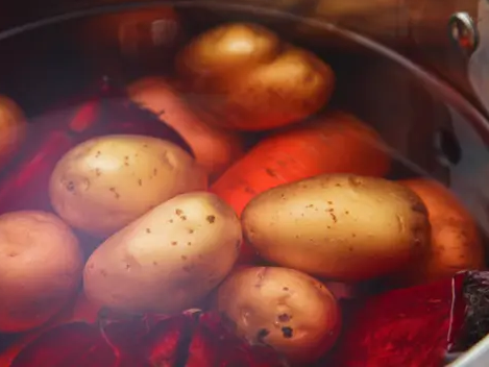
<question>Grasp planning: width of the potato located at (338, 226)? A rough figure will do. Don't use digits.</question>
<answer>five centimetres</answer>
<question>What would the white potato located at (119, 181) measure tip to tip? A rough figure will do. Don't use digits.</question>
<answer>seven centimetres</answer>
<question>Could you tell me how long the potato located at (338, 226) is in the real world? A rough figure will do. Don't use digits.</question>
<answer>nine centimetres</answer>
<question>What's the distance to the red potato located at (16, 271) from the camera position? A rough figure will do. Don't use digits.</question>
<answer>fifty-four centimetres</answer>
